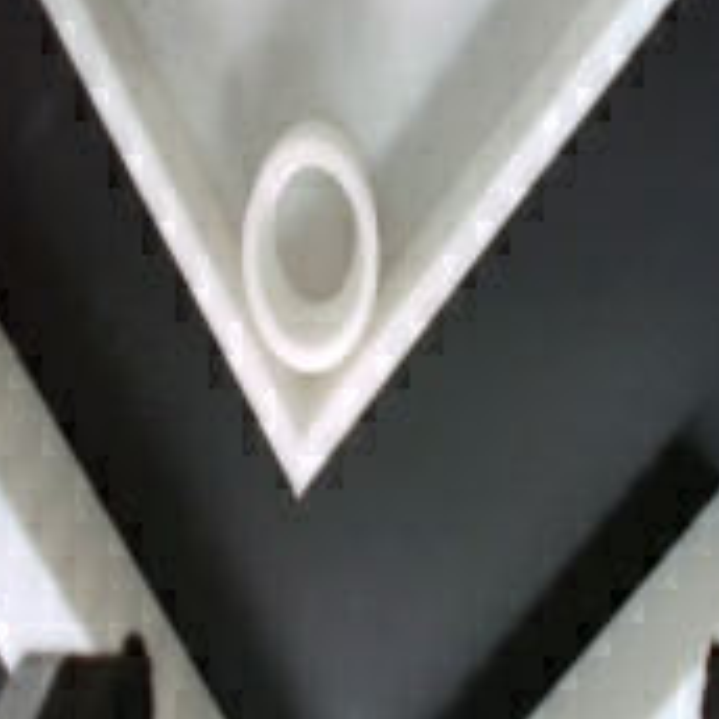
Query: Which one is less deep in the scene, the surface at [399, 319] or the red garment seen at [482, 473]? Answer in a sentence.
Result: I can't find the red garment in this picture.
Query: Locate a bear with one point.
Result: There isn't a bear in this view.
